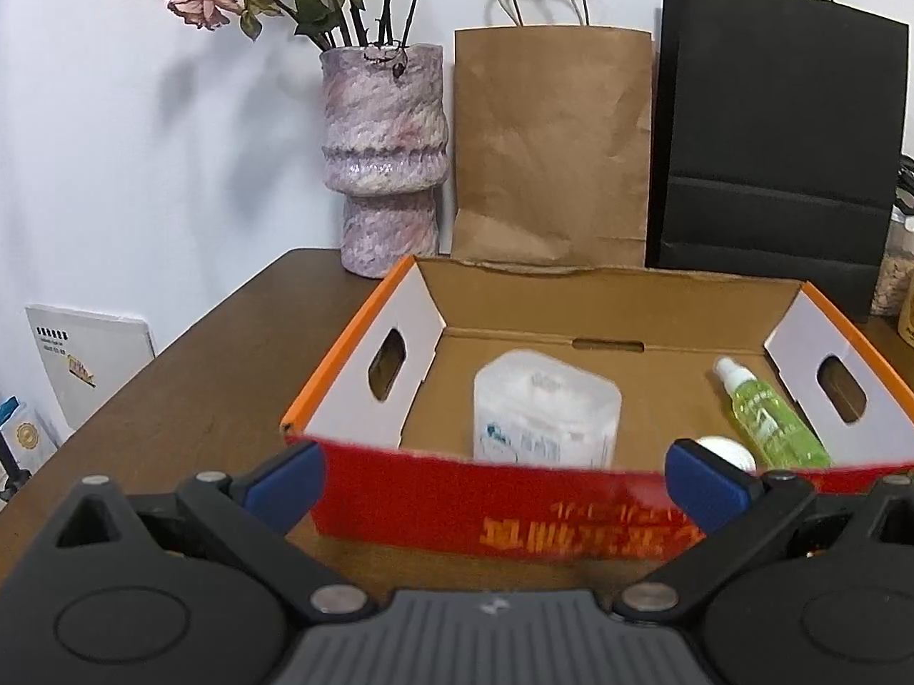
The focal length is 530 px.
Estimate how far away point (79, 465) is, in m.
0.270
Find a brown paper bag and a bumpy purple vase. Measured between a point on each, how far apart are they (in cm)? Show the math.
Brown paper bag: at (550, 105), depth ≈ 51.0 cm
Bumpy purple vase: at (387, 131), depth ≈ 48.0 cm
Difference in the image plane ≈ 16.3 cm
Depth difference = 51.0 - 48.0 = 3.0 cm
Total distance = √(difference in the image plane² + depth difference²) = √(16.3² + 3.0²) = 16.6 cm
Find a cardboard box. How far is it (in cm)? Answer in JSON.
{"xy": [403, 479], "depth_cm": 21.8}
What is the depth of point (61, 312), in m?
0.809
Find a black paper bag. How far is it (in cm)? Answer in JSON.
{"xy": [784, 95], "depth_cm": 42.4}
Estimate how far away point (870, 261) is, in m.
0.466
